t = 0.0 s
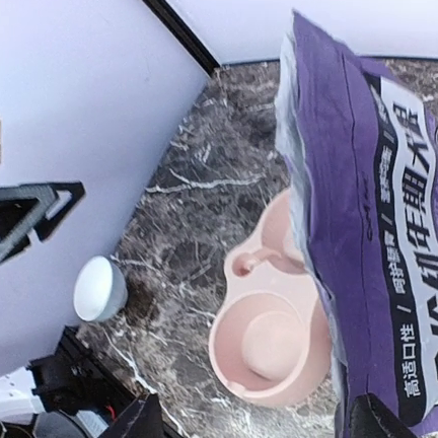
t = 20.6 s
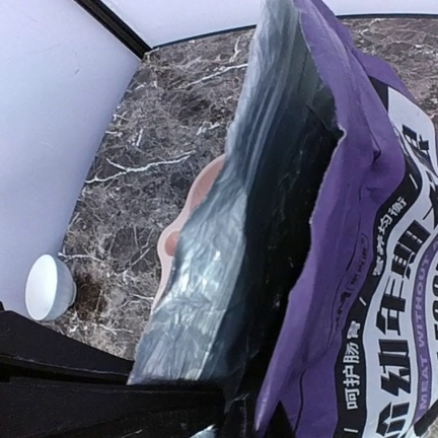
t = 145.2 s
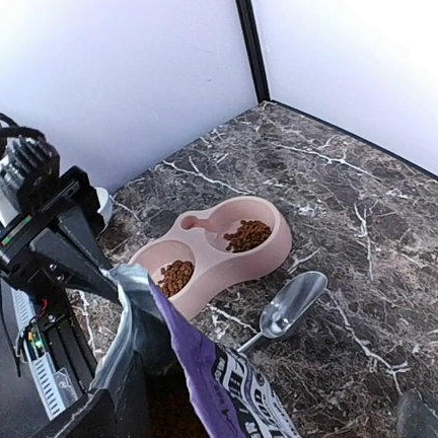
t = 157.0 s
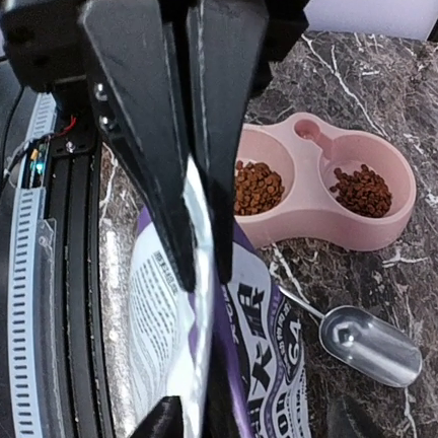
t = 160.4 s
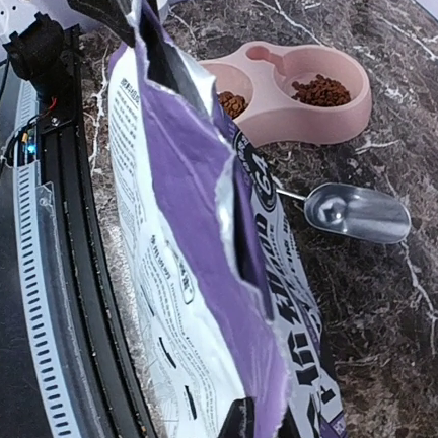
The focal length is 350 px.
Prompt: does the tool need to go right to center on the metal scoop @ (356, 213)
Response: yes

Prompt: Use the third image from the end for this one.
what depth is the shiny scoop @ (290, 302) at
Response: Approximately 48.5 cm.

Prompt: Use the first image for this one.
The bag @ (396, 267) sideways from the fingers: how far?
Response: I'd say 7.3 cm right.

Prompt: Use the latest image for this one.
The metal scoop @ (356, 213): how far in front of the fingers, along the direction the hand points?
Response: 26.4 cm in the pointing direction.

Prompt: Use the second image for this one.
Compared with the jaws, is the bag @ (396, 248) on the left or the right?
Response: Right, no doubt.

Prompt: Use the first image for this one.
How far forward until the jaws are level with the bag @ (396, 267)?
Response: Looks like 8.5 cm.

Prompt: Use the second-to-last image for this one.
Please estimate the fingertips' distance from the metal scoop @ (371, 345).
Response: 26.3 cm in a straight line.

